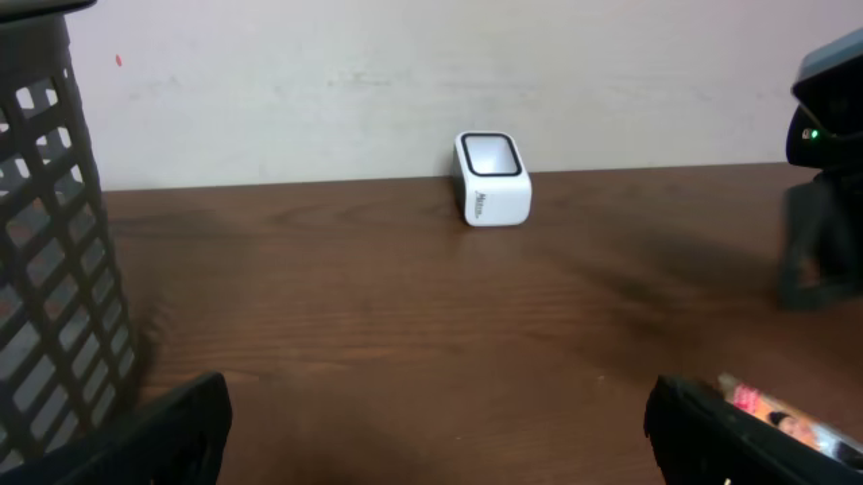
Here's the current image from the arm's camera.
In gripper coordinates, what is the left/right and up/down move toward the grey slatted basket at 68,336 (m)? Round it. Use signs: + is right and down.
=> -0.20, 0.08
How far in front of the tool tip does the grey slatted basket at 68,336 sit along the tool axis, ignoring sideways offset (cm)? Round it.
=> 12
